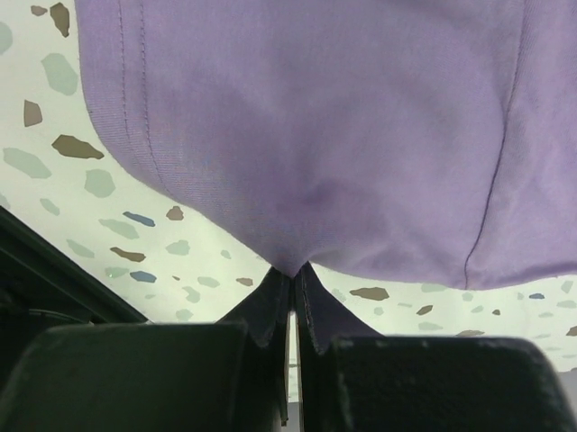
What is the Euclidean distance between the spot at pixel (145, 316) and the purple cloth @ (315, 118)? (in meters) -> 0.200 m.
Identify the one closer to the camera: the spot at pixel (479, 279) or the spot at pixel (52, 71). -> The spot at pixel (52, 71).
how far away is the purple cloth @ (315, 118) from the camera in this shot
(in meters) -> 0.141 m.
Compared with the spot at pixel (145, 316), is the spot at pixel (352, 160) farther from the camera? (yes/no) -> No.
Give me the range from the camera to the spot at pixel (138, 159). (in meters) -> 0.146 m.
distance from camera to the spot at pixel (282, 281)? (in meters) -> 0.113 m.
